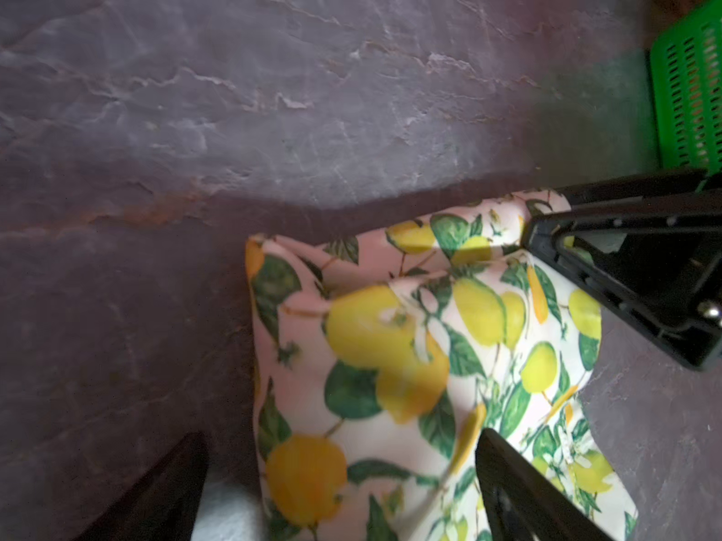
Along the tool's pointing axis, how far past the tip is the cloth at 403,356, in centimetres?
0.5 cm
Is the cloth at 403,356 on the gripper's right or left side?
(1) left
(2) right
(2) right
